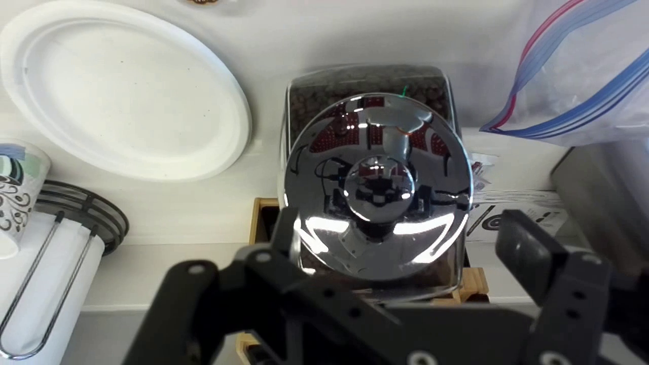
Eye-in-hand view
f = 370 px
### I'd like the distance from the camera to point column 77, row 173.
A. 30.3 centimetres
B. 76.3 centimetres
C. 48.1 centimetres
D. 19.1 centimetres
C

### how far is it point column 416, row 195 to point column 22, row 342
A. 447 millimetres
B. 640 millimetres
A

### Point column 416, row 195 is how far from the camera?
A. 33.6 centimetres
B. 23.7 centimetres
B

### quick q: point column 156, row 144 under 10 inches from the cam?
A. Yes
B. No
B

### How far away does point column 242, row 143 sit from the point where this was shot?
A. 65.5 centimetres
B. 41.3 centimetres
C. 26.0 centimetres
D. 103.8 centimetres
B

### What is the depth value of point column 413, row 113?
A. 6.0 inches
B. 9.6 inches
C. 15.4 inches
B

